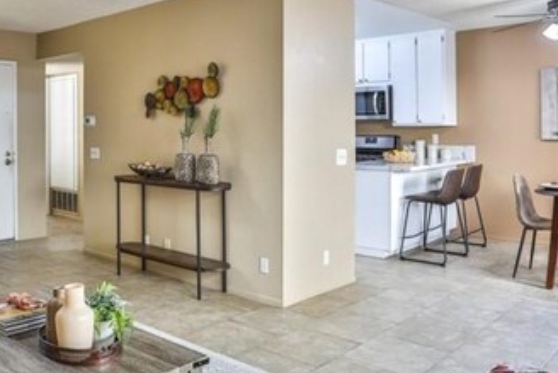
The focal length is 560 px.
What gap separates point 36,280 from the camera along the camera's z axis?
195 inches

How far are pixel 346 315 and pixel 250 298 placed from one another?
0.78 metres

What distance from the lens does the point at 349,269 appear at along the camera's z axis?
502 centimetres

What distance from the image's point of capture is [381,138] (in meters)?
7.71

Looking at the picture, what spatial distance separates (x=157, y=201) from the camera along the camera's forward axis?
522 centimetres

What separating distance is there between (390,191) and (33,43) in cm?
459

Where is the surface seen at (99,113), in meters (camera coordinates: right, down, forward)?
(-1.93, -0.79, 5.82)

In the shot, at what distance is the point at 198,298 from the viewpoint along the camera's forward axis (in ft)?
14.7

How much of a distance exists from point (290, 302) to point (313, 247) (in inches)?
19.3

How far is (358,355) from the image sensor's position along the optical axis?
11.4 feet

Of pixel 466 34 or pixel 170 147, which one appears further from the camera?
pixel 466 34

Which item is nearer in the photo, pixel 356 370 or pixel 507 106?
pixel 356 370

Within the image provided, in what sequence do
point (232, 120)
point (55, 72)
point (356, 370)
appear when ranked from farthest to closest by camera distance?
1. point (55, 72)
2. point (232, 120)
3. point (356, 370)

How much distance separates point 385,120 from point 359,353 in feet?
14.9

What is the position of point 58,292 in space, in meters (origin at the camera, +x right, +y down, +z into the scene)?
(-0.82, 0.39, 2.06)

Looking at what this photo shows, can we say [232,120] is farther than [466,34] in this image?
No

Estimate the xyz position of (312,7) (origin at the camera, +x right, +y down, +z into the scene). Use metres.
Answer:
(0.26, -1.43, 4.39)

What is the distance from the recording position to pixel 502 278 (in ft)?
17.3

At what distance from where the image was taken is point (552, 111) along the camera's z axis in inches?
254

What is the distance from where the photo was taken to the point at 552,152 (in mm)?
6530

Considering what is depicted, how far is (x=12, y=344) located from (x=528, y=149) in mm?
6062

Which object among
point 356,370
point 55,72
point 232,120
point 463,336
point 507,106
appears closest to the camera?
point 356,370

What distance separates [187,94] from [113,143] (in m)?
1.36
